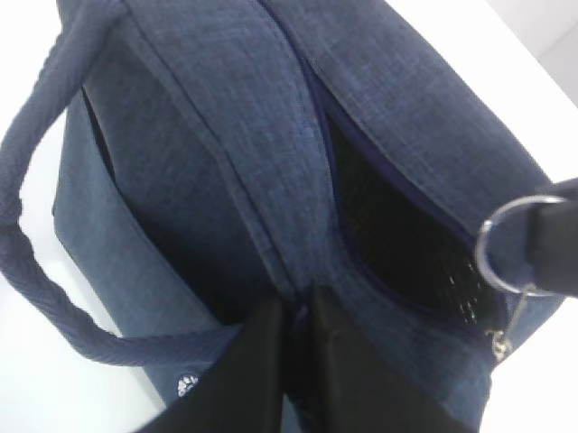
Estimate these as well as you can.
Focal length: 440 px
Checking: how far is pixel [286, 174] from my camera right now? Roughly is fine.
Roughly 10 centimetres.
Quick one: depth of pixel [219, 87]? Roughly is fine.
10 centimetres or so.
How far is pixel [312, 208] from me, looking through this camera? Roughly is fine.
It's about 10 centimetres away.
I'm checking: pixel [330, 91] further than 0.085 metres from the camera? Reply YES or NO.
YES
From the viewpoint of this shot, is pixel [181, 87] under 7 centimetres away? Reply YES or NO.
NO
